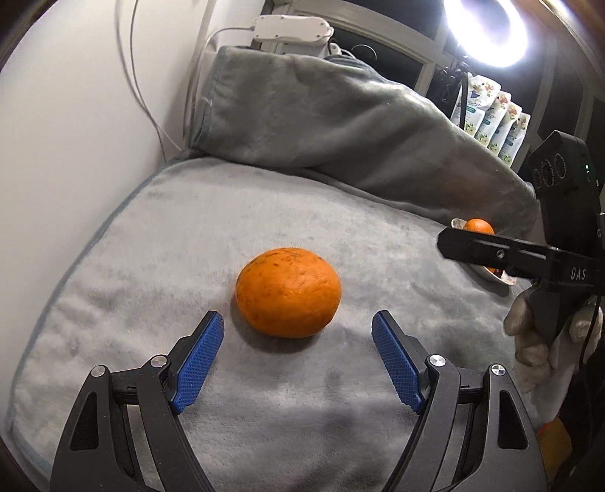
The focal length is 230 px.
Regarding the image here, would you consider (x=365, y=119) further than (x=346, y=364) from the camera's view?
Yes

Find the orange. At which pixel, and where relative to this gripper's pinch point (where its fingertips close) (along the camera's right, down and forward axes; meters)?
(288, 292), offset (-0.005, -0.012, -0.004)

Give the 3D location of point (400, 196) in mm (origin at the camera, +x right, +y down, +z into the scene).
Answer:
(190, -102, 393)

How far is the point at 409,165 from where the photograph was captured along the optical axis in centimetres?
34.8

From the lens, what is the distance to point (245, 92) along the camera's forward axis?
0.926 feet

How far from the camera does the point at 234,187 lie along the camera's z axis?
0.289m

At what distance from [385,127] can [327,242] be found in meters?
0.213

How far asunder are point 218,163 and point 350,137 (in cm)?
20.6

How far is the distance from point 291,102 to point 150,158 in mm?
218

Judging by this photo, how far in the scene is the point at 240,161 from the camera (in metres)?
0.344

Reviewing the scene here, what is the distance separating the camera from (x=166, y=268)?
17.1 cm

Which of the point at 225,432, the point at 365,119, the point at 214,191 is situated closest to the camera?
the point at 225,432

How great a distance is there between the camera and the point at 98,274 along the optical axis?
14.1 centimetres

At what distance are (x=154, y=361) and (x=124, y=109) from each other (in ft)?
0.831

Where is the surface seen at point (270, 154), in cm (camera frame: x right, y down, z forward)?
(-4.3, -15.1, 33.8)

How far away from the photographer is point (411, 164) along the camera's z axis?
0.345 metres

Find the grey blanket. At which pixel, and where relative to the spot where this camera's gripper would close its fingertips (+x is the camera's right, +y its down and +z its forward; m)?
(151, 235), offset (-0.141, -0.051, 0.063)

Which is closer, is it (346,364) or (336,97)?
(346,364)

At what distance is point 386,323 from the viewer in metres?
0.103
